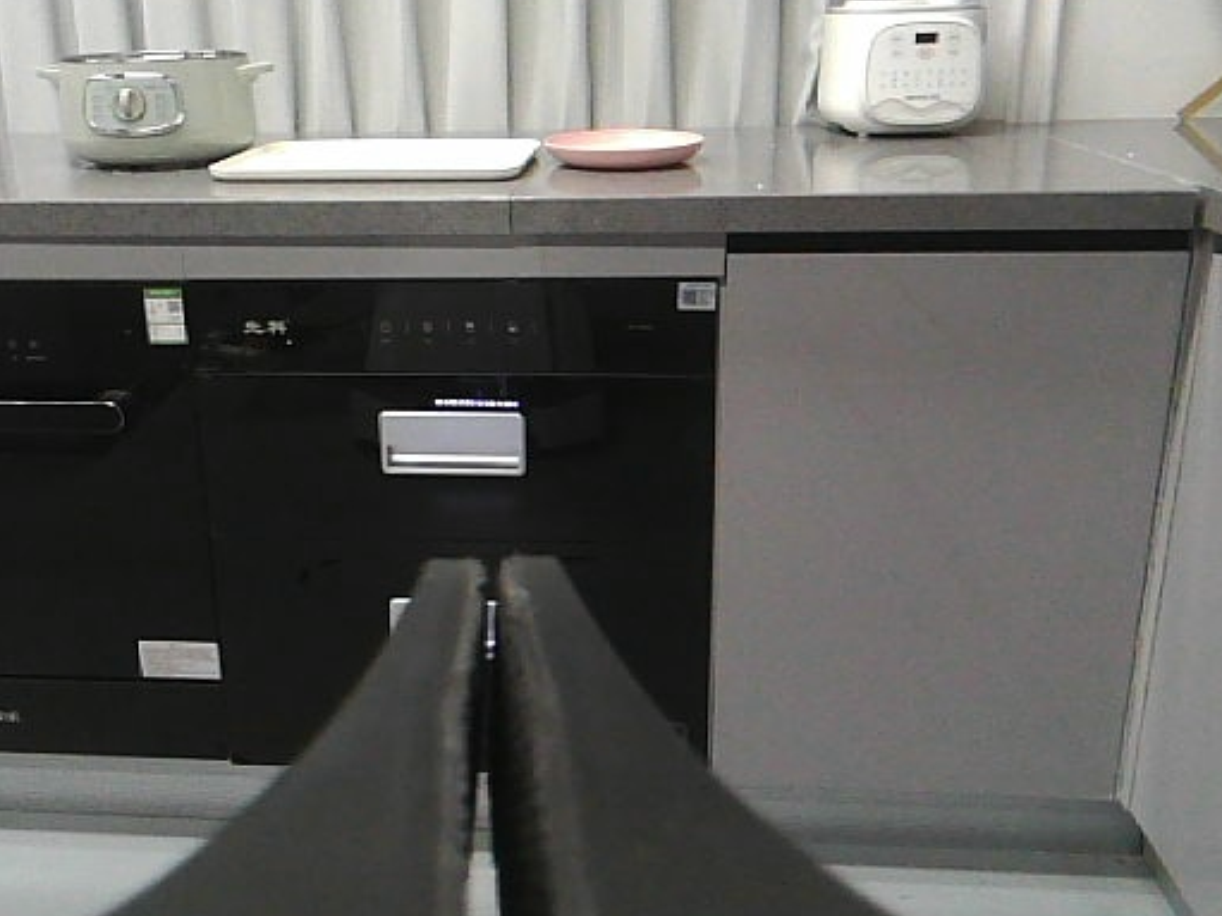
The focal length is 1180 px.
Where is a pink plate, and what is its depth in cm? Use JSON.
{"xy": [587, 147], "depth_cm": 152.6}
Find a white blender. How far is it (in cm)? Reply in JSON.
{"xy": [902, 53], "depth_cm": 157.0}
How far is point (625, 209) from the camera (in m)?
1.24
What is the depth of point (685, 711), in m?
1.43
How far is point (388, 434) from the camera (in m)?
1.36
